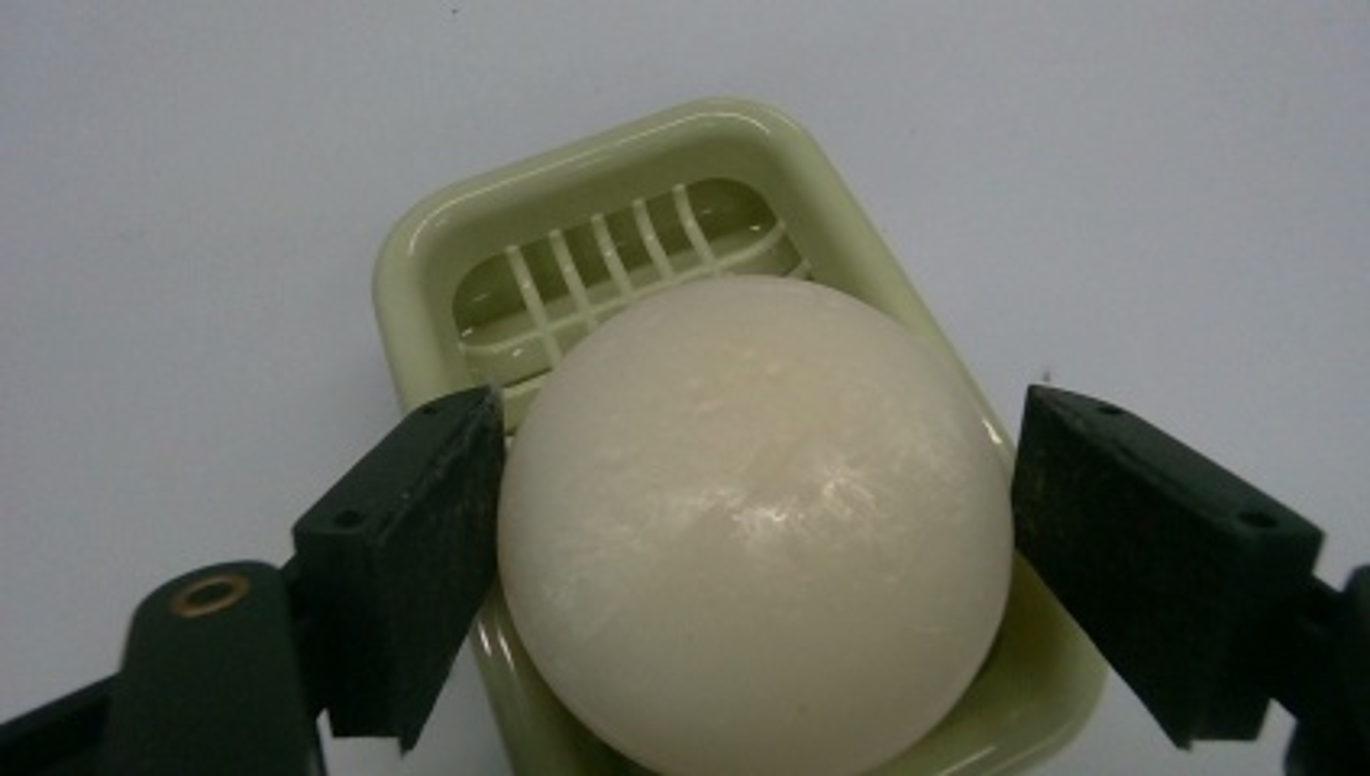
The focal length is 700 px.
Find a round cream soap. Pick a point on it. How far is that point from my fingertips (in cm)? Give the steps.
Where the fingertips would meet: pixel (745, 435), depth: about 11.4 cm
Round cream soap: pixel (757, 525), depth: about 7.5 cm
Forward = object depth - fingertip depth = 7.5 - 11.4 = -3.9 cm
Right of the fingertips: about -0.2 cm
Down from the fingertips: about 0.7 cm
Distance = sqrt(forward^2 + right^2 + down^2) = sqrt((-3.9)^2 + (-0.2)^2 + 0.7^2) = 4.0 cm
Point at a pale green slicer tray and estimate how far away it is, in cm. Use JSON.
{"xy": [702, 192], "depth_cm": 14.1}
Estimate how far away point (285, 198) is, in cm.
16.6
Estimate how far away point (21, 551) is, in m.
0.14
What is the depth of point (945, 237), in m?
0.16
